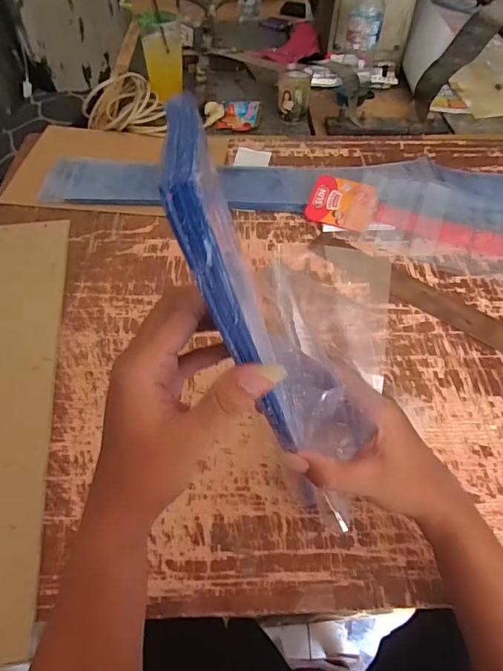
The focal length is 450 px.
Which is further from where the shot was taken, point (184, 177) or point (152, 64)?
point (152, 64)

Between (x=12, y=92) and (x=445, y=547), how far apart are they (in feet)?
5.686

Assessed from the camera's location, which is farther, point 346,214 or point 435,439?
point 346,214

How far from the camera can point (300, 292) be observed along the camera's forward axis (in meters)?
0.622

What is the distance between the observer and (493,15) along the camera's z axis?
0.893 meters

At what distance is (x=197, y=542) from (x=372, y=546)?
16.6 centimetres

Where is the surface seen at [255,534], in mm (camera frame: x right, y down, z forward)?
(4, 191, 434)

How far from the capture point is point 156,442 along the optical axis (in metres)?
0.248

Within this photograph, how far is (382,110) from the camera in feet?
3.200

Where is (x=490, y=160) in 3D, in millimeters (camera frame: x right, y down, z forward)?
(445, -325, 842)

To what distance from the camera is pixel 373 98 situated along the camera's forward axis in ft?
3.321

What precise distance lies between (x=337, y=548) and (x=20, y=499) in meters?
0.312

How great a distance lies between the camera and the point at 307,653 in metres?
1.115

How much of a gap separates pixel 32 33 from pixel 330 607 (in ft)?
6.560

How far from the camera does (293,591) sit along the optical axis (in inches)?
16.03

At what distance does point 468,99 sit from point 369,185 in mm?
517

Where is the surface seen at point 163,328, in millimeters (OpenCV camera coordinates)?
(-50, -4, 256)

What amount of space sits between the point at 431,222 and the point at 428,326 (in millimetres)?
193

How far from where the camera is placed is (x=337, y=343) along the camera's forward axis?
0.573 metres

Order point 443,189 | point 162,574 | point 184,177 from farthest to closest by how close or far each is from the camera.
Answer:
point 443,189
point 162,574
point 184,177

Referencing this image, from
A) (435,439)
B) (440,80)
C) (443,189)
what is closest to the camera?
(435,439)

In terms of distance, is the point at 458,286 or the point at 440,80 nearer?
the point at 458,286

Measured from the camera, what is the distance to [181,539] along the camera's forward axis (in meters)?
0.430
